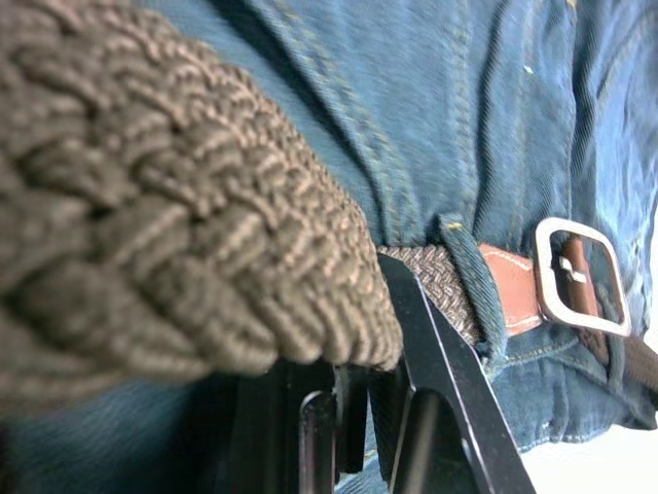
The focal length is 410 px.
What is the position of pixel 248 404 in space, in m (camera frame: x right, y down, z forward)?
(-0.012, 0.024, 0.061)

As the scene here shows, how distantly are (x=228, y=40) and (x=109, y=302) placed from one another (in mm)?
57

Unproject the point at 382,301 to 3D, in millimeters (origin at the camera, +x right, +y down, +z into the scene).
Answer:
(9, 9, 64)

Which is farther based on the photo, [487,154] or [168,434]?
[487,154]

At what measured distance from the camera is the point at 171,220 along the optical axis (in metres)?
0.051

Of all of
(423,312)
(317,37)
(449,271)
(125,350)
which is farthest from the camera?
(449,271)

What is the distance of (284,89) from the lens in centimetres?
8.7

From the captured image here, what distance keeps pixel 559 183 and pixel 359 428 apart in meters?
0.154

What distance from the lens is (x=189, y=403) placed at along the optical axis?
0.251ft

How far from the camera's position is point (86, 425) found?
68mm

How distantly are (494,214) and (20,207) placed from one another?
136mm

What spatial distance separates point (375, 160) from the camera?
0.103 m

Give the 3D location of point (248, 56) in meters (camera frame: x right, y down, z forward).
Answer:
(-0.016, -0.038, 0.082)

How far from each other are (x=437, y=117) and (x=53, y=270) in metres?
0.108

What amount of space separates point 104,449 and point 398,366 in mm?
54

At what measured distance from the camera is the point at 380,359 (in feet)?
0.196

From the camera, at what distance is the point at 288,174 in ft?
0.201

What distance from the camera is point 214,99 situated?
5.7 centimetres

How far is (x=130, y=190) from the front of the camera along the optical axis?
5.1 cm

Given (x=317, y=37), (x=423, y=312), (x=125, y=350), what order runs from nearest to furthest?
(x=125, y=350)
(x=423, y=312)
(x=317, y=37)

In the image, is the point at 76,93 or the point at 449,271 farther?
the point at 449,271

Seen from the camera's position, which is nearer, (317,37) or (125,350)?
(125,350)

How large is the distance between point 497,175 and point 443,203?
36mm
